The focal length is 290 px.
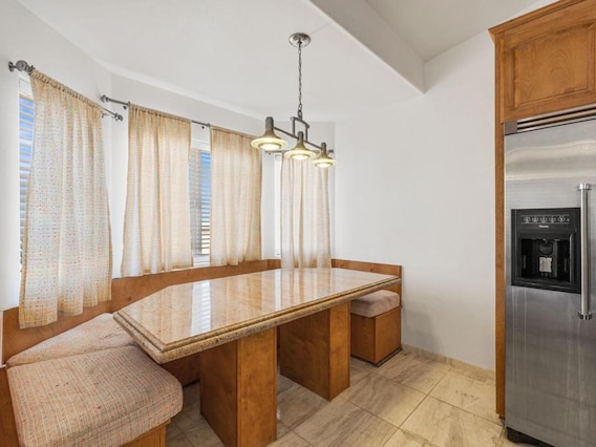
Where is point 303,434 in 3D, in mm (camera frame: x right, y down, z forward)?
(40, 1291, 1743)

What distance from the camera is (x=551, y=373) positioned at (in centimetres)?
145

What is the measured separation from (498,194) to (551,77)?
68cm

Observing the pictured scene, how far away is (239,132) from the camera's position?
3205 millimetres

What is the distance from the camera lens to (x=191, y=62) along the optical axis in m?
2.30

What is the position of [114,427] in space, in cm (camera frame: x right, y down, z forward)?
(-70, 79, 114)

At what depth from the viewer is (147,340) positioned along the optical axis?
3.82 ft

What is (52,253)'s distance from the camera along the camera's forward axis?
6.11ft

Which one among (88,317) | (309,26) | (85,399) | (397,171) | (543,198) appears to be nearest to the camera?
(85,399)

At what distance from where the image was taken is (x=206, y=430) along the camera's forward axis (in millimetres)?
1817

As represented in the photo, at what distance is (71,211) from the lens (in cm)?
198

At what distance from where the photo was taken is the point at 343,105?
3013 mm

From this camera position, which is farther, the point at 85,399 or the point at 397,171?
the point at 397,171

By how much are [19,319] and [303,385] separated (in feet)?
6.16

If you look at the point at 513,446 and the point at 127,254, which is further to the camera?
the point at 127,254

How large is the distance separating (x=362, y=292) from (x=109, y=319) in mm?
1802

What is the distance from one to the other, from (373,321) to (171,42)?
270 centimetres

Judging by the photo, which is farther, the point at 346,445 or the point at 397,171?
the point at 397,171

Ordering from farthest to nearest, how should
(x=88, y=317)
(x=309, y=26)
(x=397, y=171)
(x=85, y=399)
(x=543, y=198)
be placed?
(x=397, y=171), (x=88, y=317), (x=309, y=26), (x=543, y=198), (x=85, y=399)

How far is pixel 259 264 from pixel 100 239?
5.22 feet

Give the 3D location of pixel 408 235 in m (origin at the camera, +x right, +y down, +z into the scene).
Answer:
(1.12, 0.12, 2.82)

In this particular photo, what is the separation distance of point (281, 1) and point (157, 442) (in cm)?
232

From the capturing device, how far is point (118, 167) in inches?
99.2
